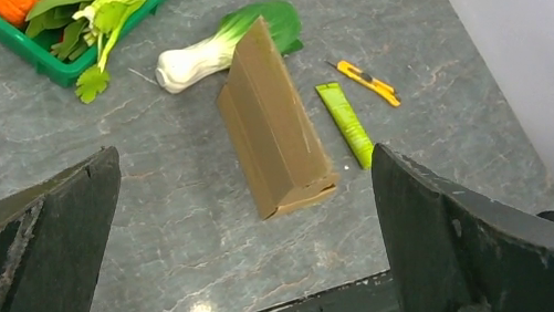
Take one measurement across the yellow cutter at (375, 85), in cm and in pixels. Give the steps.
Real size: about 12.7 cm
Edges: (339, 62), (399, 101)
Size in pixels = sqrt((399 - 339)^2 + (101 - 62)^2) = 72 px
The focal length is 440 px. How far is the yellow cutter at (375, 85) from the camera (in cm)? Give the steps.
Distance from the camera = focal length * real size / size in pixels = 440 * 12.7 / 72 = 77.6 cm
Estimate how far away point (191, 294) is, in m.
0.477
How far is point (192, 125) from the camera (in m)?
0.580
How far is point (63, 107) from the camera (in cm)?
52.4
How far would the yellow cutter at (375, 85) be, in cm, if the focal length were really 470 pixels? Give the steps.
Distance from the camera = focal length * real size / size in pixels = 470 * 12.7 / 72 = 82.9 cm
